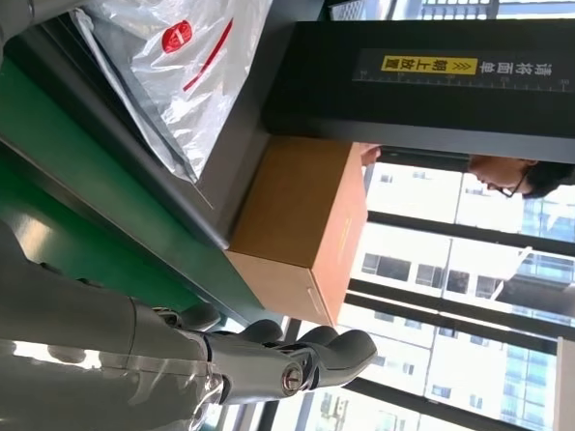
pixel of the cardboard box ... (305,228)
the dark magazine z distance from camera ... Not in this picture.
